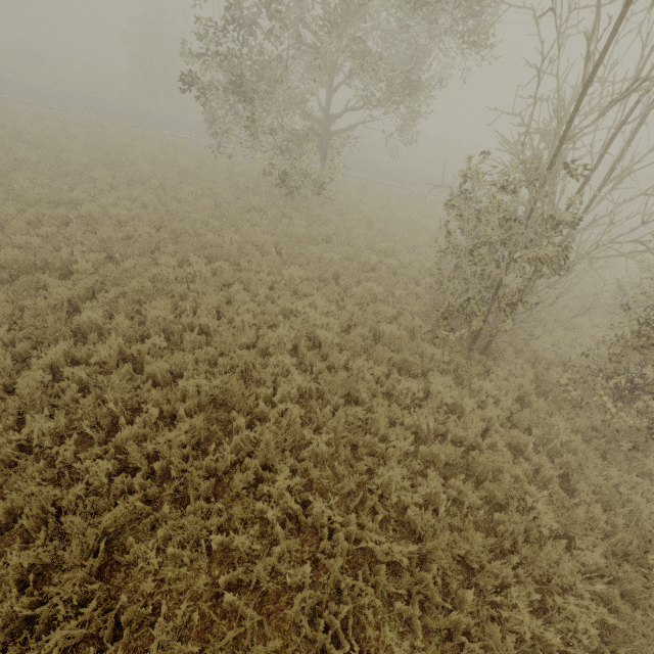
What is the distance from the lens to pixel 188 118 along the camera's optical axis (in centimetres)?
2666

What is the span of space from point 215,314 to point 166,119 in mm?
24458

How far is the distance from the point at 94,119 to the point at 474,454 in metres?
26.0

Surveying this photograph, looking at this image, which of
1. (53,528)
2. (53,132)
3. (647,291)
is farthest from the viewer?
(53,132)

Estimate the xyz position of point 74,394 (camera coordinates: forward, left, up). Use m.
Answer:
(5.24, 4.05, -1.09)

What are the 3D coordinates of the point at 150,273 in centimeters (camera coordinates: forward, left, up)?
(782, 422, 128)

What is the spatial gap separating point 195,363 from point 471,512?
555 centimetres

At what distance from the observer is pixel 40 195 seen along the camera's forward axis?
412 inches

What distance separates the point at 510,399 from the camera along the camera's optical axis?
269 inches

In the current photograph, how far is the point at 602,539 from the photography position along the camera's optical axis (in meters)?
5.12

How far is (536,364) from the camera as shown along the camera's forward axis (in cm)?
767

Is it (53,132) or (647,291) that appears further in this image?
(53,132)

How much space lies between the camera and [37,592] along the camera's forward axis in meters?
3.60

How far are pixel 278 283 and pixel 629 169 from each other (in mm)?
7964

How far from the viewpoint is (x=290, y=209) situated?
13.6 meters

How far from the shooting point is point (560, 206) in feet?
74.8

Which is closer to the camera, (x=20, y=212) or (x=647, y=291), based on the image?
(x=647, y=291)

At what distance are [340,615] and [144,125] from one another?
90.4ft

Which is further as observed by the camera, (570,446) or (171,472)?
(570,446)

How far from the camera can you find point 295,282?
9000 mm

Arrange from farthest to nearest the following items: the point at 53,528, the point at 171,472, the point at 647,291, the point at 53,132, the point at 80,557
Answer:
the point at 53,132 → the point at 647,291 → the point at 171,472 → the point at 53,528 → the point at 80,557

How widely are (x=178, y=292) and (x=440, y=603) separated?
7561mm

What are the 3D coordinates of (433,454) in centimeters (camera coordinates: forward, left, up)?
(561, -183, -218)
